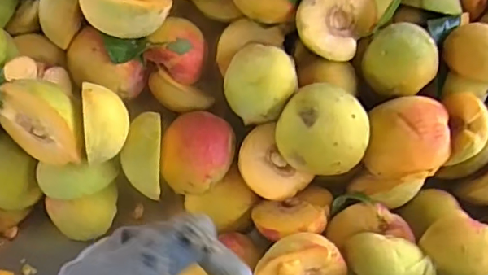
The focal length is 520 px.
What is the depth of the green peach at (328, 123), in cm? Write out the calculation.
Endpoints: (274, 129), (369, 129)
Real size ≈ 7.3 cm
Size in pixels = 369 − 274 = 95 px
Distance = focal length × real size ÷ size in pixels = 520 × 7.3 ÷ 95 = 40.0 cm
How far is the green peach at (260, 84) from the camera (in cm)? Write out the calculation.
Endpoints: (257, 43), (257, 124)
Real size ≈ 6.5 cm
Size in pixels = 124 − 43 = 81 px
Distance = focal length × real size ÷ size in pixels = 520 × 6.5 ÷ 81 = 41.7 cm
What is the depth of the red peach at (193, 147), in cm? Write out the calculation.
Endpoints: (197, 111), (197, 194)
Real size ≈ 6.9 cm
Size in pixels = 194 − 111 = 83 px
Distance = focal length × real size ÷ size in pixels = 520 × 6.9 ÷ 83 = 43.2 cm
